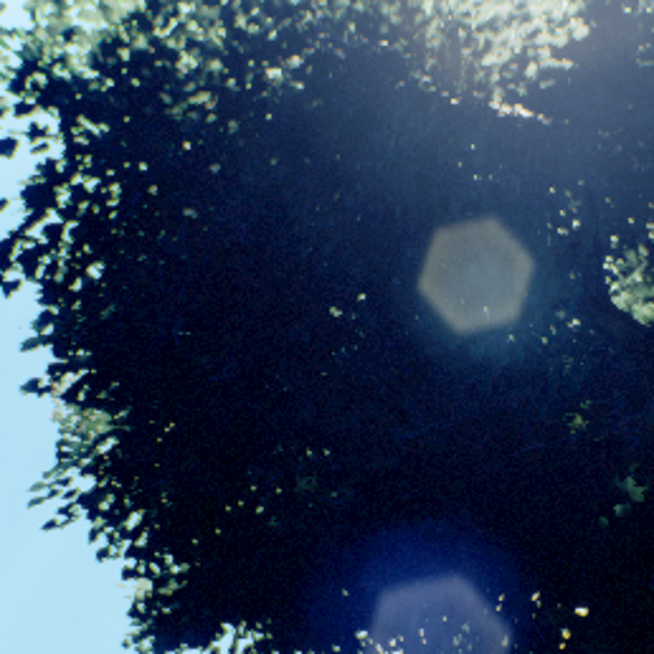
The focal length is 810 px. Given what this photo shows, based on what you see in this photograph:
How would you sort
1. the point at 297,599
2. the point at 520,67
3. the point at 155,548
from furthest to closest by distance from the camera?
the point at 155,548 → the point at 297,599 → the point at 520,67

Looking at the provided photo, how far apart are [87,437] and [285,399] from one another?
42.5 ft

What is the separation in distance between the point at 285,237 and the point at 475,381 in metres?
7.18

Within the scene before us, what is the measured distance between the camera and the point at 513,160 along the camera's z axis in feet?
60.3

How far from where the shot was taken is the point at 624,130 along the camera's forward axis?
17200mm

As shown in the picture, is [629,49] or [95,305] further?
[629,49]

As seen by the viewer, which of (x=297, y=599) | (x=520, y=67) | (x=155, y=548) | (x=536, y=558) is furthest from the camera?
(x=155, y=548)

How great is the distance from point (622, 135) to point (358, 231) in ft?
20.1

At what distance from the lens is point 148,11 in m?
18.1

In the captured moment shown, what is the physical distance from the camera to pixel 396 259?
1728 cm

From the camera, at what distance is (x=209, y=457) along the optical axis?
19.1 m

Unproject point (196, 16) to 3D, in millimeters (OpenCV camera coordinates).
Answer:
(-2532, -6348, 18684)

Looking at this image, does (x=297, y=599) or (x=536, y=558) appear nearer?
(x=536, y=558)

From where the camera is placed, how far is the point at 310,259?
14616 mm

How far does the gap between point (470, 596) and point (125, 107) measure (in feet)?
39.5

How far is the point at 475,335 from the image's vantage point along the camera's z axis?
60.3 feet

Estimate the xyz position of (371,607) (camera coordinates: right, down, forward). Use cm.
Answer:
(135, 838, 2346)

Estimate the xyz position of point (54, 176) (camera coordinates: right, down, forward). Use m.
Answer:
(-4.24, -2.31, 14.42)

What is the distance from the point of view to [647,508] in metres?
18.1

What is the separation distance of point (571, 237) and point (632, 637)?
31.0 ft

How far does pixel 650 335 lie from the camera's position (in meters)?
17.2

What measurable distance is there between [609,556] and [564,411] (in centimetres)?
354

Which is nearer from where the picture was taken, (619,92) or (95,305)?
(95,305)
